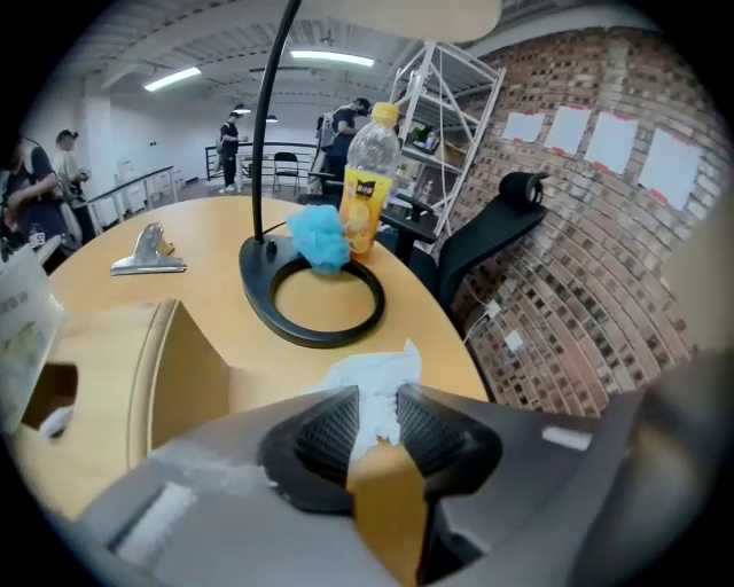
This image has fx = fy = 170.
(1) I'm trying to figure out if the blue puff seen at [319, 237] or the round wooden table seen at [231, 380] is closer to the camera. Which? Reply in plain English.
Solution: Of the blue puff seen at [319, 237] and the round wooden table seen at [231, 380], the camera is closer to the round wooden table.
